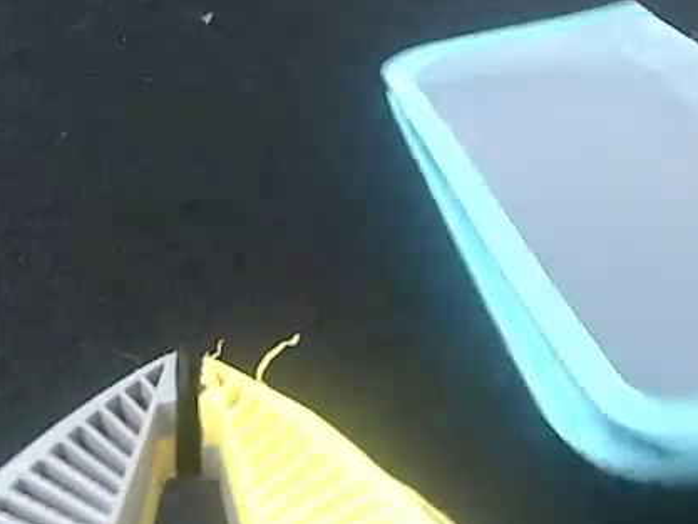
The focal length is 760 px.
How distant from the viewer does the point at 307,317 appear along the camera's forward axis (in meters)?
0.272

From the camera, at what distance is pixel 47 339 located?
0.259 metres

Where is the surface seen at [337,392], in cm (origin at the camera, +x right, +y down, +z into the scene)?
(-0.4, 4.3, 24.9)

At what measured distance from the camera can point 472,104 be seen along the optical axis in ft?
1.142

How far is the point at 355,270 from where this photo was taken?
0.289 metres

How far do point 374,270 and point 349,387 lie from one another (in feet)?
0.181

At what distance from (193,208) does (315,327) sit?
0.082m

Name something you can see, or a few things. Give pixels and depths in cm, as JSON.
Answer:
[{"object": "pouch", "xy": [621, 196], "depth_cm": 30.7}]

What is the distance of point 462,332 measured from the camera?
27.0cm

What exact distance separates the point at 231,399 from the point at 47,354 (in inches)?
6.15

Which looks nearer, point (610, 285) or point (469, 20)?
point (610, 285)

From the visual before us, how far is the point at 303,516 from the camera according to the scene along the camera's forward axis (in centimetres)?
9.4

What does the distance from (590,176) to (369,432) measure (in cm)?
14.6

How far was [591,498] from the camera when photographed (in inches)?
9.00

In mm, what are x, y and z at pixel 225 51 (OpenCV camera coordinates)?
(-66, -113, 404)

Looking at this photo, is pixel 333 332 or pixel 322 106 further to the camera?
pixel 322 106

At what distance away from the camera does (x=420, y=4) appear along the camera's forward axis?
44.3 cm
